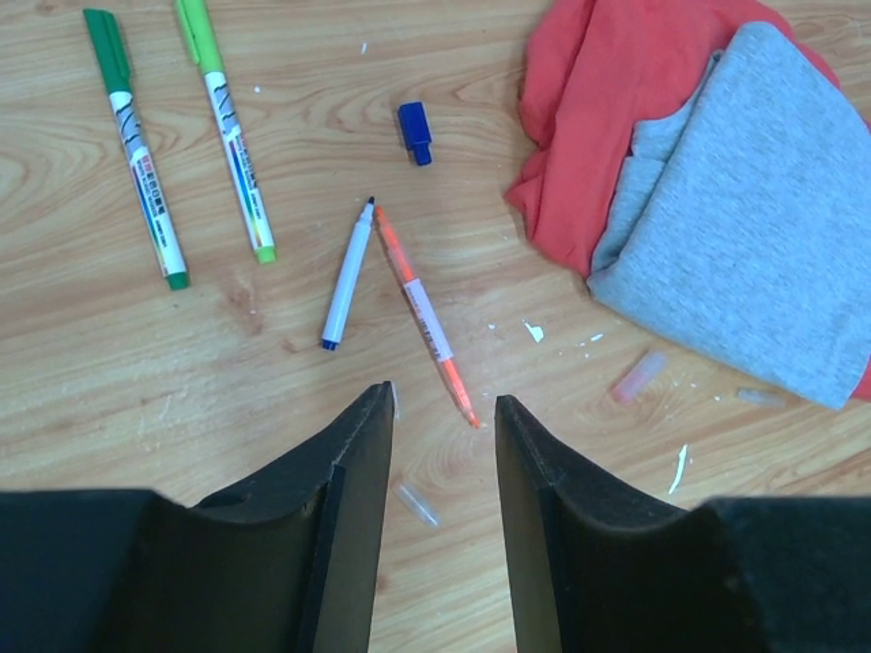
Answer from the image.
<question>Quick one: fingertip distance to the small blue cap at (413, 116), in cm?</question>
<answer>20.0</answer>
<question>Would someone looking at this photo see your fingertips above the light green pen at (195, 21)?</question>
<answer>no</answer>
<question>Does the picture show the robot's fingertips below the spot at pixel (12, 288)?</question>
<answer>yes</answer>
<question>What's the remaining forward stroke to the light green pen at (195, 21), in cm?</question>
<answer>20.6</answer>
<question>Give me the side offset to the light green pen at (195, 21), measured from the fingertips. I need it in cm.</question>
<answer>12.9 to the left</answer>
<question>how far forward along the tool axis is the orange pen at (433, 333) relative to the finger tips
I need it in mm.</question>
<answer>110</answer>
